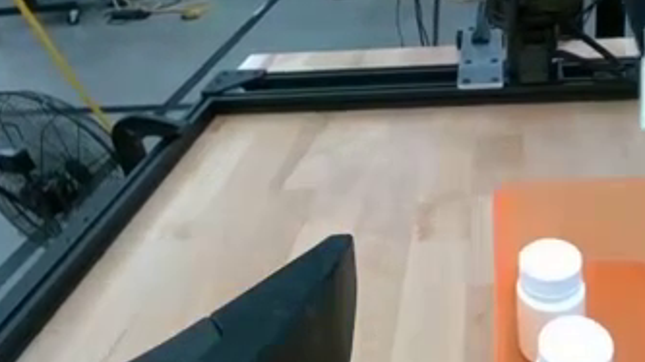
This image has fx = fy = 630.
How far apart, point to point, are the surface at column 194, row 190 and the surface at column 595, row 190, in m? -> roughly 0.371 metres
Distance from the surface at column 55, row 138 to the surface at column 469, row 331, in m? -> About 1.474 metres, straight-line.
Quick one: depth of the surface at column 194, row 190, in m? -> Looks like 0.620 metres.
Depth ordering question: the surface at column 595, row 190 in front of the surface at column 163, row 219 relative to the camera? -> Yes
Which one is closer to the lens, the surface at column 469, row 331 or the surface at column 316, row 70, in this image? -> Should be the surface at column 469, row 331.
What's the camera depth reading for the surface at column 630, row 10, in m? -> It's about 0.379 metres away.
Tell me the distance between the camera and the surface at column 55, row 138. Measure in m. -> Approximately 1.668 metres.
How far is it from the surface at column 163, row 219 over to the surface at column 630, row 10, in m? -> I get 0.422 metres.
